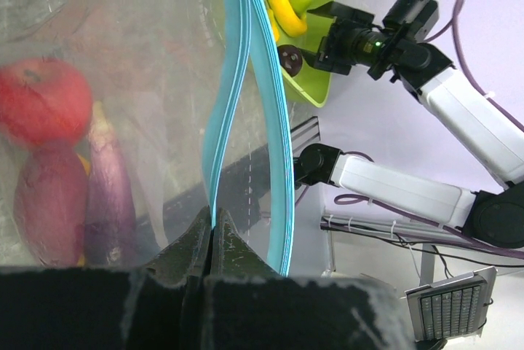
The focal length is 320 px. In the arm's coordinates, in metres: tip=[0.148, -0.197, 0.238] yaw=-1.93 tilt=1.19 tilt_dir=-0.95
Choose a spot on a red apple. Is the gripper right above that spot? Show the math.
Red apple: pixel (38, 101)
Spot straight below the gripper: (50, 195)
Error right in the picture: about -0.011 m
Error up in the picture: about 0.072 m
Picture right, in the arm's axes = (cos(yaw), sin(yaw)) = (cos(-1.93), sin(-1.93)) = (-0.352, -0.936)
Picture up, in the arm's axes = (-sin(yaw), cos(yaw)) = (0.936, -0.352)
Move = error right * picture right + error up * picture up = -0.011 * (-0.352, -0.936) + 0.072 * (0.936, -0.352) = (0.071, -0.015) m
New position = tip + move = (0.148, -0.197) + (0.071, -0.015) = (0.219, -0.212) m
Distance to move = sqrt(0.071^2 + (-0.015)^2) = 0.073 m
Lined up (within 0.02 m)? 0.073 >= 0.02, so no
